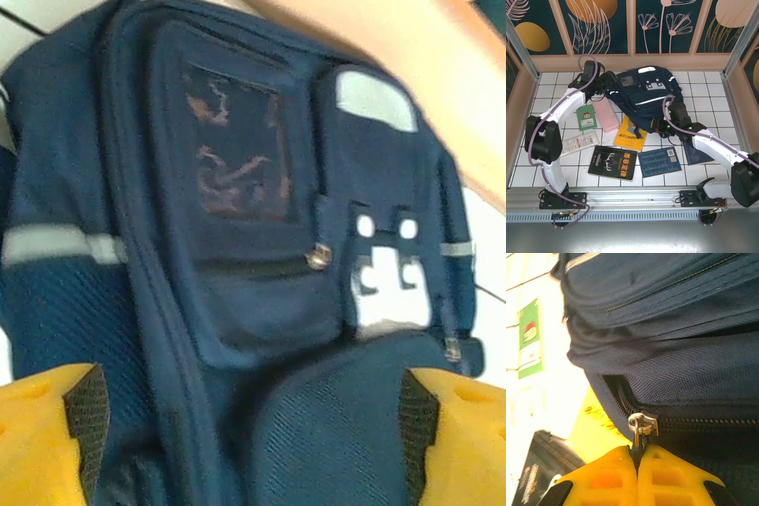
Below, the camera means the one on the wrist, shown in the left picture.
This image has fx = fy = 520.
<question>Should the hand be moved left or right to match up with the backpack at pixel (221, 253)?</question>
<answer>Left</answer>
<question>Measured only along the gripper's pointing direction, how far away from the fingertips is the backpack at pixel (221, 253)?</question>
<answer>140 mm</answer>
